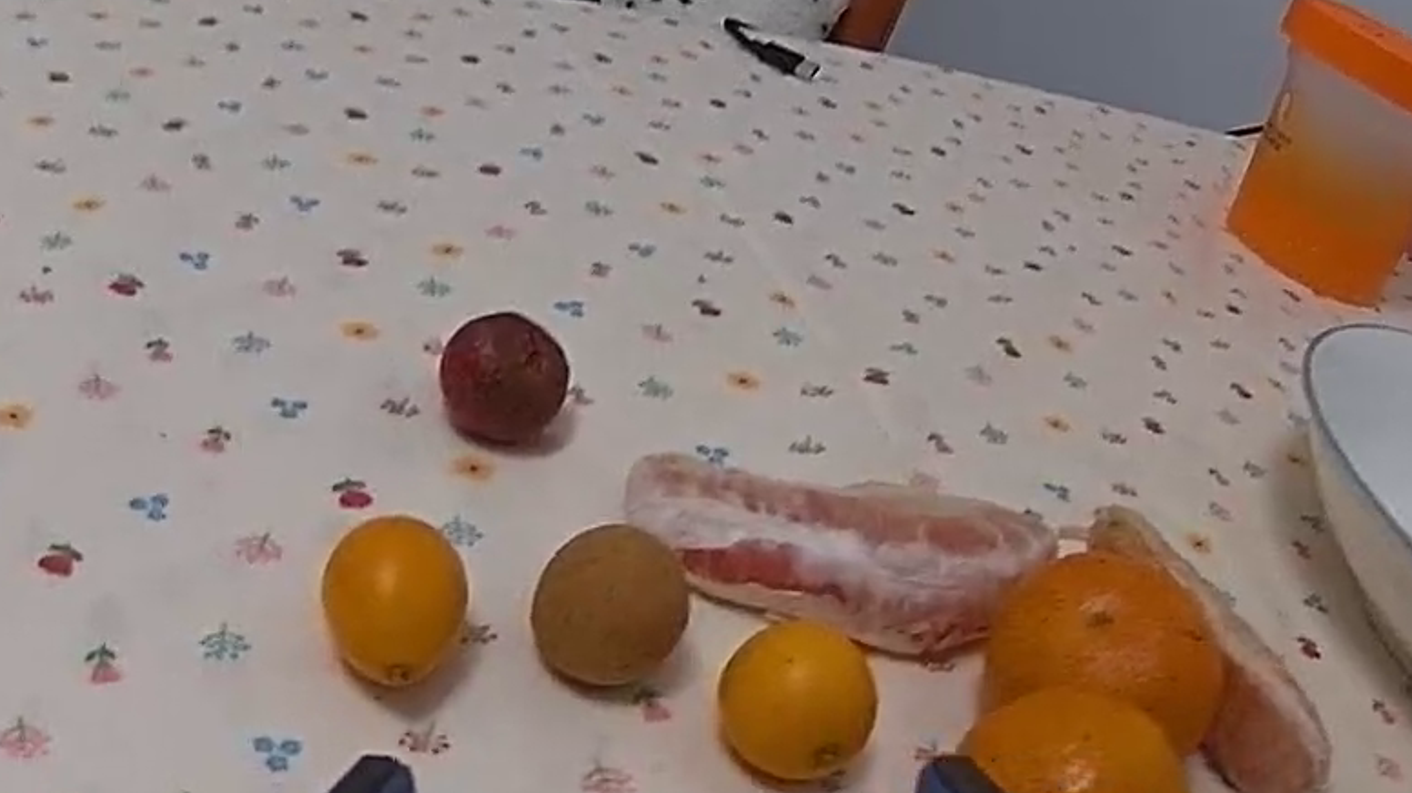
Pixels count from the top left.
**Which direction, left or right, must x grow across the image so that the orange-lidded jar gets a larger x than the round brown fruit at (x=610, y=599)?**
right

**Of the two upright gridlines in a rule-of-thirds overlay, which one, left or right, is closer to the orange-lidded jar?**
right

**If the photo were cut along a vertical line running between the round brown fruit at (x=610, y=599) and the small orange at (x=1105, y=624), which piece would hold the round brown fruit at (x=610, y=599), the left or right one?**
left

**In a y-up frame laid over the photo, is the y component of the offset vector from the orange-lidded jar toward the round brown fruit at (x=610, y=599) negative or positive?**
negative

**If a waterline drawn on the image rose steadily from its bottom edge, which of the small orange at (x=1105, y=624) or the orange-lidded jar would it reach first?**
the small orange

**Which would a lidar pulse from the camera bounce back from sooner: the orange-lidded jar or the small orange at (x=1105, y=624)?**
the small orange

